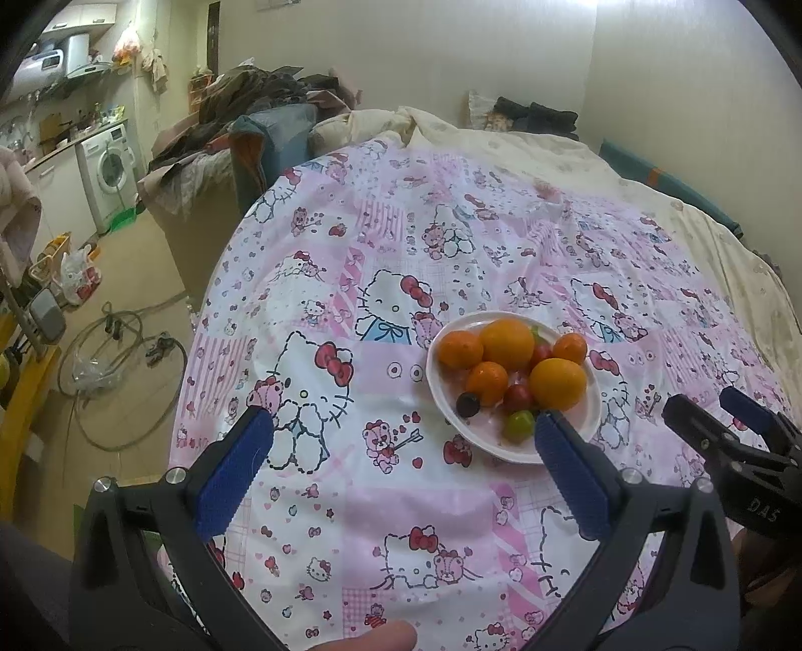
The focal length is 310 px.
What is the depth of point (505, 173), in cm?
81.9
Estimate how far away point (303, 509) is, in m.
0.188
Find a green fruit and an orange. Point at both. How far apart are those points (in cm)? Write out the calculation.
Green fruit: at (519, 428), depth ~ 25.4 cm
Orange: at (508, 340), depth ~ 30.0 cm
Gap across the image ~ 7.8 cm
Depth gap = 30.0 - 25.4 = 4.6 cm
Total distance = sqrt(gap across the image**2 + depth gap**2) = sqrt(7.8**2 + 4.6**2) = 9.1 cm
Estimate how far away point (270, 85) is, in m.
0.607
